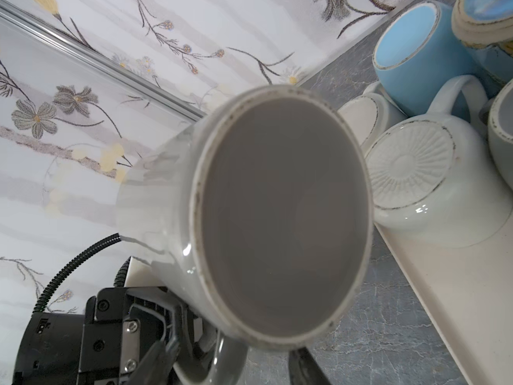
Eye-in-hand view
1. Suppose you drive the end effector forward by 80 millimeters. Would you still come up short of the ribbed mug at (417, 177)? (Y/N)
Y
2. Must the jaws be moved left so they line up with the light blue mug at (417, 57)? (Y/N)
N
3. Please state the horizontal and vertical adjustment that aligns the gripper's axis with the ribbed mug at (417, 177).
right: 143 millimeters and up: 21 millimeters
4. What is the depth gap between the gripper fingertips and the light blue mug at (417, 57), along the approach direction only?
183 millimeters
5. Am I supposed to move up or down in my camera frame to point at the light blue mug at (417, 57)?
up
